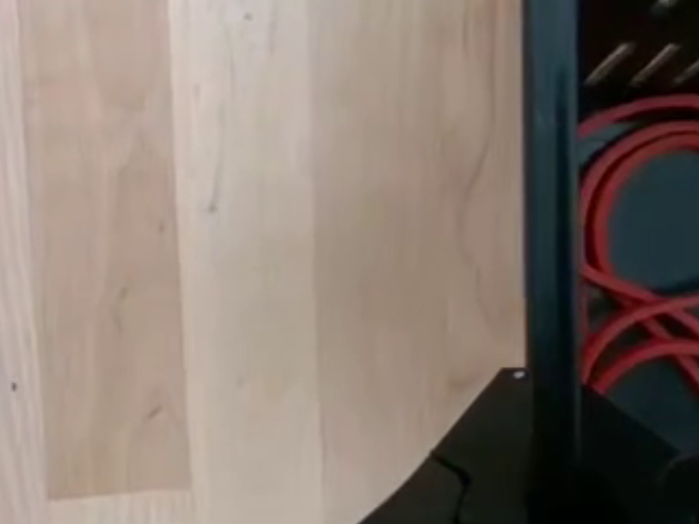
Quick one: the surface at (x=445, y=370) nearer the lens than the surface at (x=650, y=472)? Reply YES or NO. Answer: NO.
What distance separates the surface at (x=630, y=262) from the surface at (x=445, y=370) in centimeters? Answer: ~7.9 centimeters.
How far is the surface at (x=628, y=290) from the surface at (x=650, y=472) in centimeters? Answer: ~17.1 centimeters.
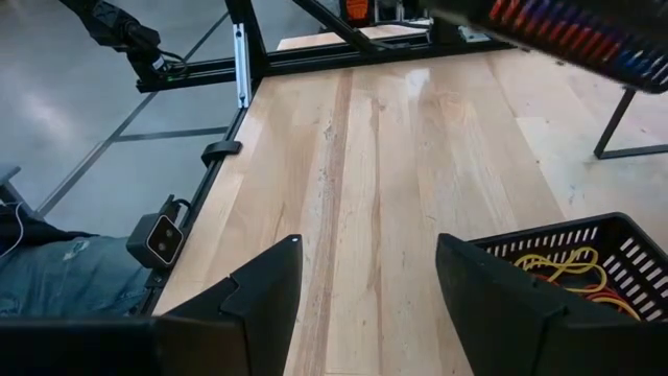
Quick one: the surface at (x=32, y=301) nearer the lens than the surface at (x=174, y=151)? Reply YES or NO. Answer: YES.
What distance separates the surface at (x=32, y=301) from the surface at (x=174, y=151) in centimeters? Answer: ~159.2 centimeters.
How far is the surface at (x=61, y=174) from the surface at (x=32, y=151) in centimeters? Answer: ~51.8 centimeters.
